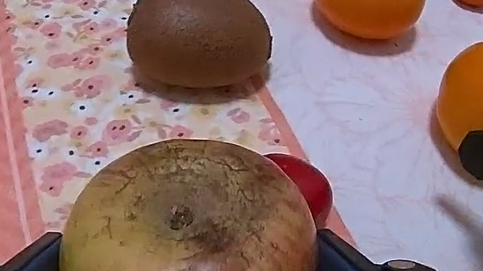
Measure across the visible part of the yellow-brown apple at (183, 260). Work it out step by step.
Real size: about 6.3 cm
Edge pixels: (61, 252), (314, 270)
Apparent size = sqrt((314 - 61)^2 + (270 - 252)^2) = 254 px
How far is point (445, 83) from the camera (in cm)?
20.1
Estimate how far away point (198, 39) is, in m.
0.208
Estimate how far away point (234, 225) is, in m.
0.121
